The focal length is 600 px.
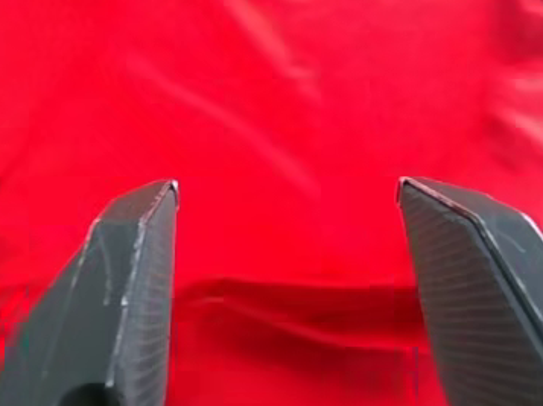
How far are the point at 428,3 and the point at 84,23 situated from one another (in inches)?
7.34

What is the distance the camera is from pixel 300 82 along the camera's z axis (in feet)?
0.87

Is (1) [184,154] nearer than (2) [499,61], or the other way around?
(1) [184,154]

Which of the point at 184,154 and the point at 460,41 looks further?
the point at 460,41

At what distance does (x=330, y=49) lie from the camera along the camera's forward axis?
28.6cm

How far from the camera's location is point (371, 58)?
0.29 m

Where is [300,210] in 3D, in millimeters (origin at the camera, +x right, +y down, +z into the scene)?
(10, 2, 230)

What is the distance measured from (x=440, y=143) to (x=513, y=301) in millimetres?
214

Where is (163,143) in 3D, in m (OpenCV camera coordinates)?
(-0.043, -0.023, 0.232)

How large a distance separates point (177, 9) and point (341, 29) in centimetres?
8.2

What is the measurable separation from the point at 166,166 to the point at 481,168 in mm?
141

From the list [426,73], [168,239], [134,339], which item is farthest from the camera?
[426,73]

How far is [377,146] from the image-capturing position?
0.26 m

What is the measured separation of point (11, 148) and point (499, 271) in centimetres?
19.0

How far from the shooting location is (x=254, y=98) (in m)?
0.26

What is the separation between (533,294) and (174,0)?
0.811 ft

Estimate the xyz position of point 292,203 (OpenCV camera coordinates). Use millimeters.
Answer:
(8, 0, 231)

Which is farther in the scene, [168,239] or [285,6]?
[285,6]

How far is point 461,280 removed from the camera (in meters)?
0.08

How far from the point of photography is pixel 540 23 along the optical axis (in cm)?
34.3

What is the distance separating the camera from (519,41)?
13.07 inches

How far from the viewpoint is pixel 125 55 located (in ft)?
0.82

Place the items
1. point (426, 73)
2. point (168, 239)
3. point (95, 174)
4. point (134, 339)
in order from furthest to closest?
1. point (426, 73)
2. point (95, 174)
3. point (168, 239)
4. point (134, 339)
